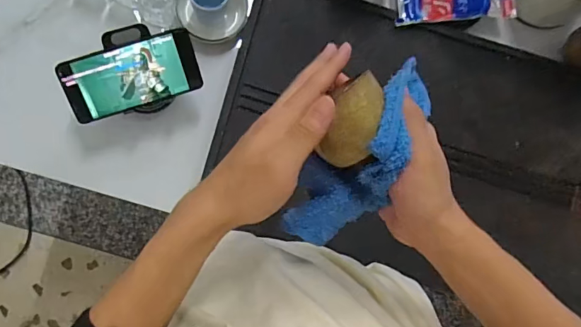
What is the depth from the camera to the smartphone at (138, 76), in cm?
54.9
